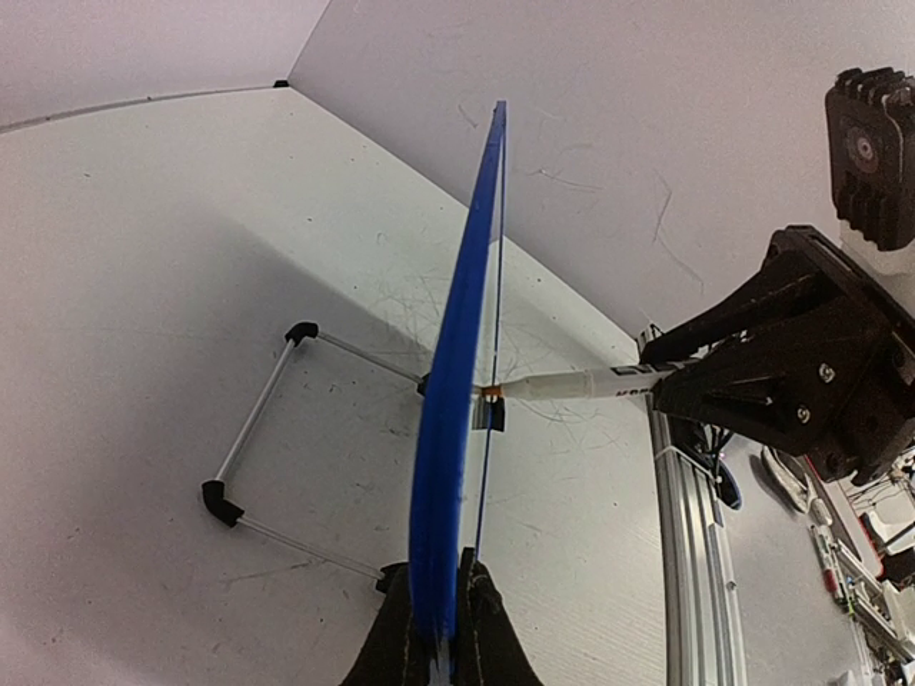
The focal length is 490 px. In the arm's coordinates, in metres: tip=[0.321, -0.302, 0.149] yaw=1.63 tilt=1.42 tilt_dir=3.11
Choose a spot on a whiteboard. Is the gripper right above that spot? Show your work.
Whiteboard: at (455, 372)
Going straight down, the gripper lands at: (274, 684)
Error right in the image ≈ -0.028 m, ignoring height (the point only appears right of the landing spot because of the viewpoint)
Error up in the image ≈ 0.003 m
Image right, in the arm's axes = (cos(yaw), sin(yaw)) = (cos(1.63), sin(1.63)) = (-0.059, 0.998)
Image up, in the arm's axes = (-sin(yaw), cos(yaw)) = (-0.998, -0.059)
Move = error right × image right + error up × image up = -0.028 × (-0.059, 0.998) + 0.003 × (-0.998, -0.059) = (-0.001, -0.028) m
New position = tip + move = (0.321, -0.302) + (-0.001, -0.028) = (0.320, -0.330) m
Length of the move = √((-0.001)² + (-0.028)²) = 0.028 m
Lined up (within 0.02 m)? 0.028 ≥ 0.02, so no
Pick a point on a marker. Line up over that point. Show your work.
Marker: at (581, 383)
Going straight down, the gripper lands at: (274, 684)
Error right in the image ≈ 0.040 m
Error up in the image ≈ 0.069 m
Image right, in the arm's axes = (cos(yaw), sin(yaw)) = (cos(1.63), sin(1.63)) = (-0.059, 0.998)
Image up, in the arm's axes = (-sin(yaw), cos(yaw)) = (-0.998, -0.059)
Move = error right × image right + error up × image up = 0.040 × (-0.059, 0.998) + 0.069 × (-0.998, -0.059) = (-0.071, 0.036) m
New position = tip + move = (0.321, -0.302) + (-0.071, 0.036) = (0.250, -0.266) m
Length of the move = √((-0.071)² + 0.036²) = 0.080 m
Lined up to begin with (within 0.02 m)? 0.080 ≥ 0.02, so no
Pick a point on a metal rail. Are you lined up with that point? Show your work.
Metal rail: at (688, 556)
Going straight down, the gripper lands at: (274, 684)
Error right in the image ≈ 0.351 m
Error up in the image ≈ 0.147 m
Image right, in the arm's axes = (cos(yaw), sin(yaw)) = (cos(1.63), sin(1.63)) = (-0.059, 0.998)
Image up, in the arm's axes = (-sin(yaw), cos(yaw)) = (-0.998, -0.059)
Move = error right × image right + error up × image up = 0.351 × (-0.059, 0.998) + 0.147 × (-0.998, -0.059) = (-0.167, 0.342) m
New position = tip + move = (0.321, -0.302) + (-0.167, 0.342) = (0.154, 0.040) m
Length of the move = √((-0.167)² + 0.342²) = 0.381 m
Lined up (within 0.02 m)? 0.381 ≥ 0.02, so no
